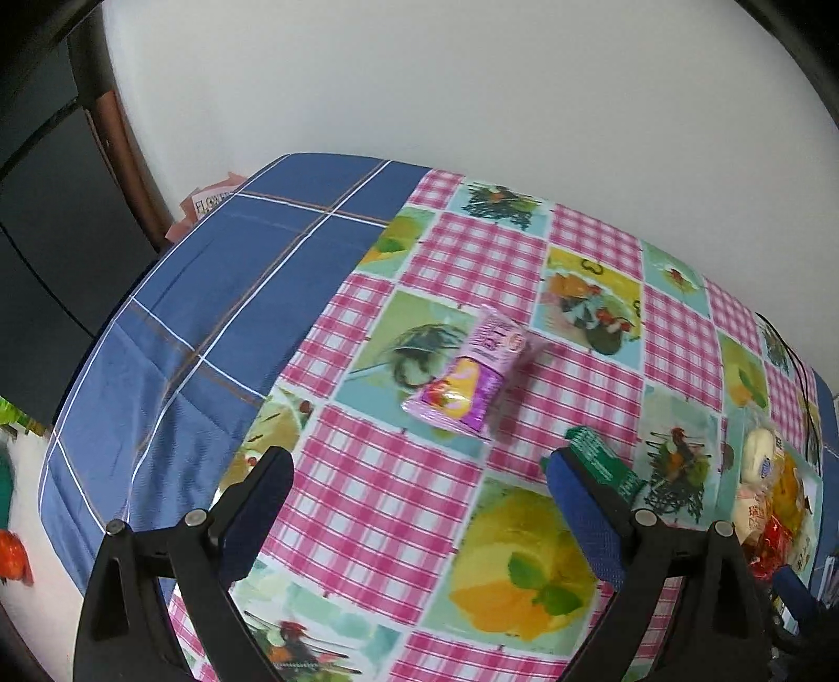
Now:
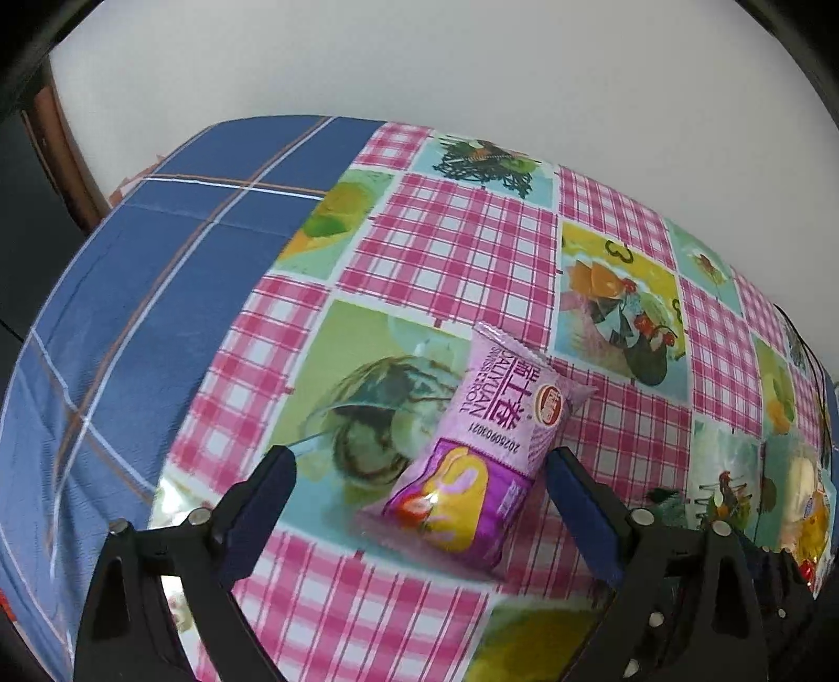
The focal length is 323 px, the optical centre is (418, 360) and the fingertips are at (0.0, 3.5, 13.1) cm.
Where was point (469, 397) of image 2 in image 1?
[473, 337]
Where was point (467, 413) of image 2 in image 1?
[471, 344]
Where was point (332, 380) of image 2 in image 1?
[394, 334]
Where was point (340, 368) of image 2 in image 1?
[399, 328]
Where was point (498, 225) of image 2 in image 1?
[503, 249]
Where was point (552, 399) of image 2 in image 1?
[518, 339]
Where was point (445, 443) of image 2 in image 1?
[458, 358]
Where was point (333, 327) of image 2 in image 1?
[395, 305]
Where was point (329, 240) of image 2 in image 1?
[392, 254]
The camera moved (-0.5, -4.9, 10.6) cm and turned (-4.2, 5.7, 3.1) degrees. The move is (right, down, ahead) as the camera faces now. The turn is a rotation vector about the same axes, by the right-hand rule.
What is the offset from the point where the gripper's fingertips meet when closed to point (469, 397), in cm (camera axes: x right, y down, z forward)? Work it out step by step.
Match in image 1: (473, 337)
Lens distortion: small
Without the rotation = (473, 337) rotated by (4.2, -5.7, -3.1) degrees = (439, 311)
Parallax in y = 311 − 397 = -86 px
Pixels from centre = 311 − 360 = -49 px
Depth = (focal length × move down − pixels from centre × move ahead) ÷ parallax = (323 × (-4.9) − (-49) × 10.6) ÷ (-86) = (-1582.7 − (-519.4)) ÷ (-86) = -1063.3 ÷ (-86) = 12.4 cm
Right of the camera = (x − centre x) × depth ÷ focal length = (469 − 418) × 12.4 ÷ 323 = 2.0 cm
Down from the camera = (y − centre y) × depth ÷ focal length = (397 − 360) × 12.4 ÷ 323 = 1.4 cm
Offset = (right, down, depth) − fingertips = (2.0, 1.4, 12.4) − (0.0, 3.5, 13.1) = (2.0, -2.1, -0.7) cm
Between the fingers? no
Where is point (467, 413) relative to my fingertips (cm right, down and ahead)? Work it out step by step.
Match in image 1: (471, 344)
Lens distortion: small
Without the rotation = (471, 344) rotated by (4.2, -5.7, -3.1) degrees = (437, 318)
Parallax in y = 318 − 413 = -95 px
Pixels from centre = 318 − 360 = -42 px
Depth = (focal length × move down − pixels from centre × move ahead) ÷ parallax = (323 × (-4.9) − (-42) × 10.6) ÷ (-95) = (-1582.7 − (-445.2)) ÷ (-95) = -1137.5 ÷ (-95) = 12.0 cm
Right of the camera = (x − centre x) × depth ÷ focal length = (467 − 418) × 12.0 ÷ 323 = 1.8 cm
Down from the camera = (y − centre y) × depth ÷ focal length = (413 − 360) × 12.0 ÷ 323 = 2.0 cm
Offset = (right, down, depth) − fingertips = (1.8, 2.0, 12.0) − (0.0, 3.5, 13.1) = (1.8, -1.5, -1.1) cm
Between the fingers? maybe
